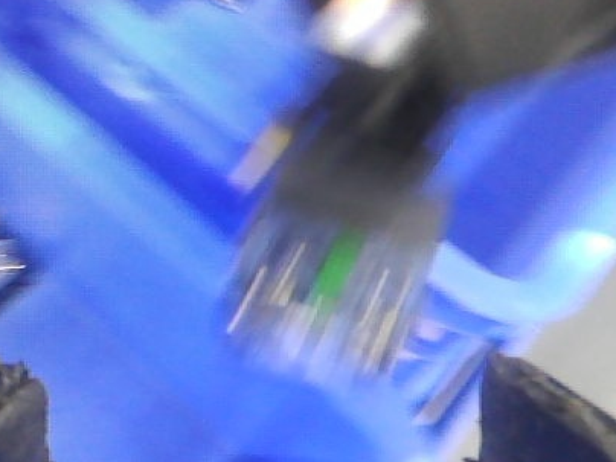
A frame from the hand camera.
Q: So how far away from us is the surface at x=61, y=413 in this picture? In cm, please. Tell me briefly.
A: Roughly 35.8 centimetres from the viewpoint.
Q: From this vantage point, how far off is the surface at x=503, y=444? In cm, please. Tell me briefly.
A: Roughly 10.8 centimetres.
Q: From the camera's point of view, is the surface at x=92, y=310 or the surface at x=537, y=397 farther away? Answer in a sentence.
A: The surface at x=92, y=310 lies farther out.
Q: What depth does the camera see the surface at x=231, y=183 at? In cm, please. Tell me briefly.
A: 27.9 centimetres or so.
